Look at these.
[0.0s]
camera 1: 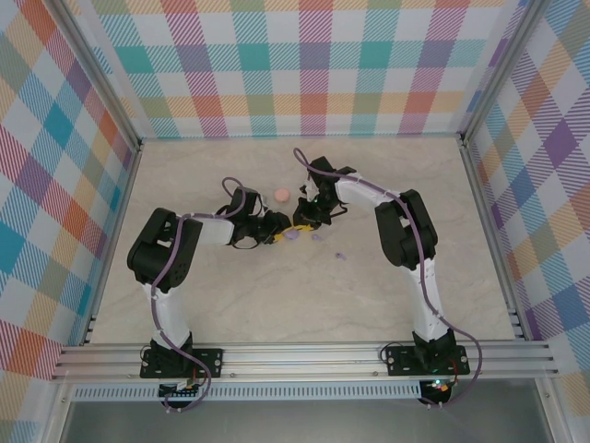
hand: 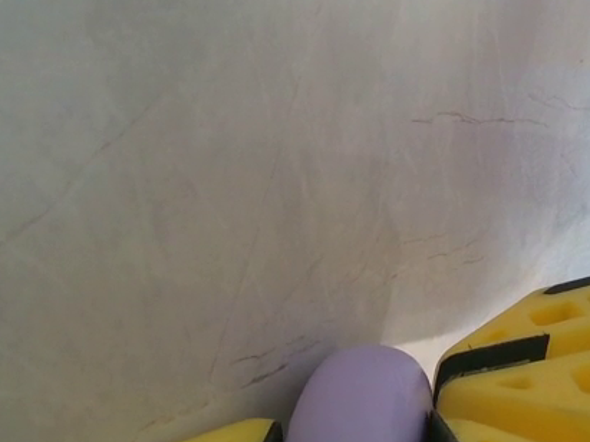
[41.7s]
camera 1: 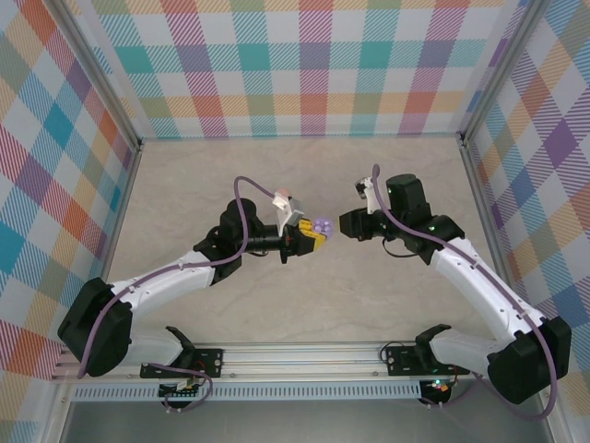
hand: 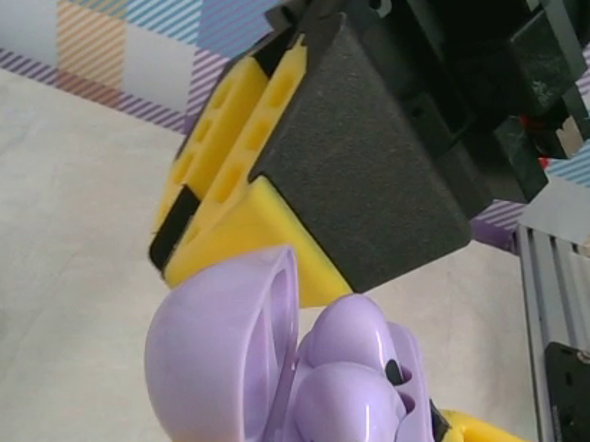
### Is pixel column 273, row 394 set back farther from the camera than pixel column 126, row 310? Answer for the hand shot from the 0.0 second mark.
Yes

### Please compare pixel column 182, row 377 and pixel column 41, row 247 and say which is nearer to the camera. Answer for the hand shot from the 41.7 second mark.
Between pixel column 41, row 247 and pixel column 182, row 377, the nearer to the camera turns out to be pixel column 182, row 377.

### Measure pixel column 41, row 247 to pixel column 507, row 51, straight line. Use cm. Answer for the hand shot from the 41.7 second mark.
The straight-line distance between pixel column 41, row 247 and pixel column 507, row 51 is 42.9 centimetres.

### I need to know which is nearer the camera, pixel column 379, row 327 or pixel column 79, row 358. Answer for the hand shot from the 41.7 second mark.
In the depth comparison of pixel column 379, row 327 and pixel column 79, row 358, the closer one is pixel column 379, row 327.

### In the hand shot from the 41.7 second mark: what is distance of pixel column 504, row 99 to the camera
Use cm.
Pixel column 504, row 99 appears at a camera distance of 12.4 centimetres.

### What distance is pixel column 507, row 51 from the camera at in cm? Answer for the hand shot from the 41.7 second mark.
The camera is separated from pixel column 507, row 51 by 11.3 centimetres.

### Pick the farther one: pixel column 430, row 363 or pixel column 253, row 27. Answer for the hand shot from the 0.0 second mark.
Of pixel column 430, row 363 and pixel column 253, row 27, the one farther from the camera is pixel column 430, row 363.

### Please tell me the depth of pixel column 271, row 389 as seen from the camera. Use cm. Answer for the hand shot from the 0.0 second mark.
Seen from the camera, pixel column 271, row 389 lies at a depth of 9.6 centimetres.

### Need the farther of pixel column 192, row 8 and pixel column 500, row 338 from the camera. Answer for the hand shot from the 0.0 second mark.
As for pixel column 192, row 8 and pixel column 500, row 338, the farther away is pixel column 500, row 338.

